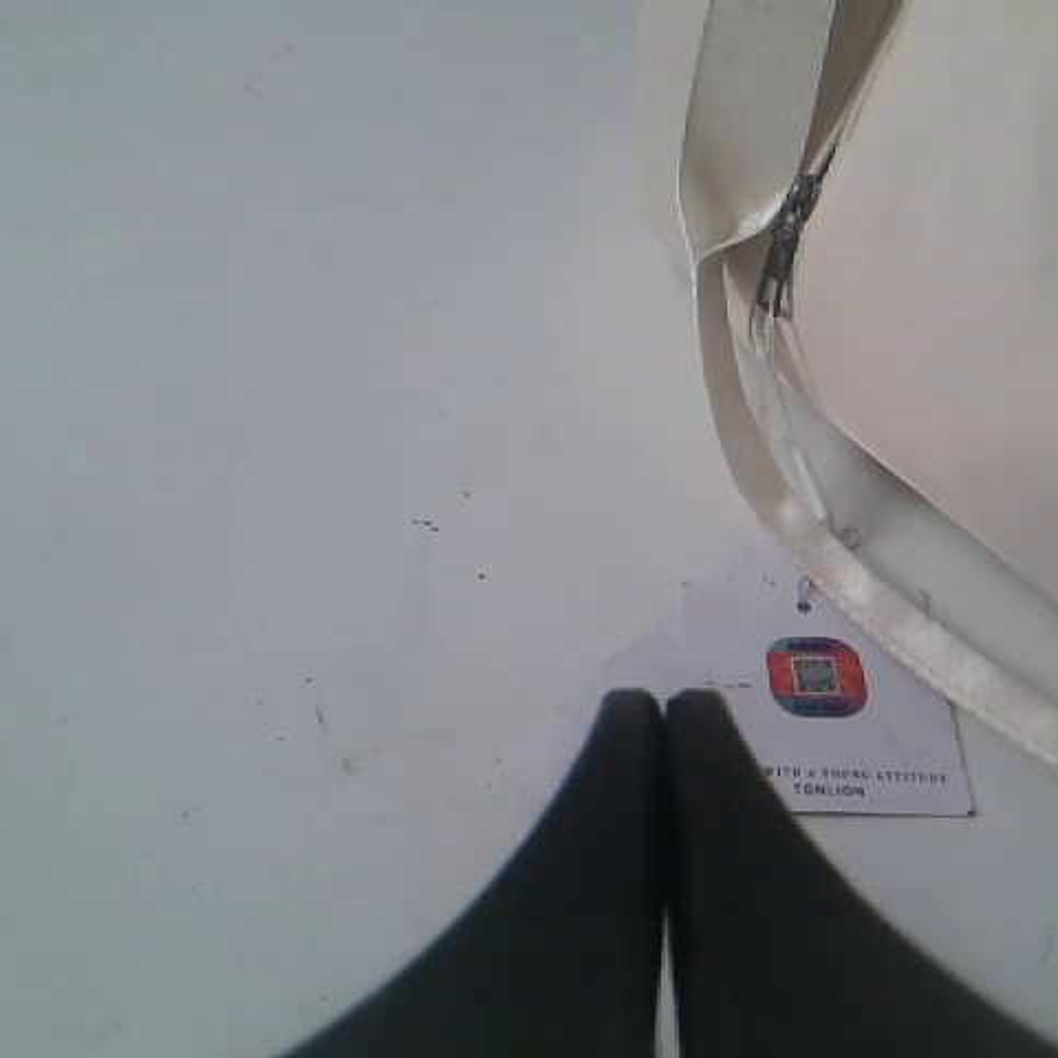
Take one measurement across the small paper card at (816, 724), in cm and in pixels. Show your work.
True span ~ 8.4 cm
Endpoints: (681, 602), (916, 815)
Span in the image = sqrt((916 - 681)**2 + (815 - 602)**2) = 317 px
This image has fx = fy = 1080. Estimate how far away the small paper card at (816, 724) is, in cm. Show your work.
Distance = focal length * true span / span in the image = 1080 * 8.4 / 317 = 28.6 cm
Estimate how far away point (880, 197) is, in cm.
27.9
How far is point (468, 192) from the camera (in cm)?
47.3
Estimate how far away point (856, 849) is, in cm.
25.5
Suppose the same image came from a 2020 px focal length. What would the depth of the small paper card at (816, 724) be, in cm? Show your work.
Distance = focal length * true span / span in the image = 2020 * 8.4 / 317 = 53.5 cm
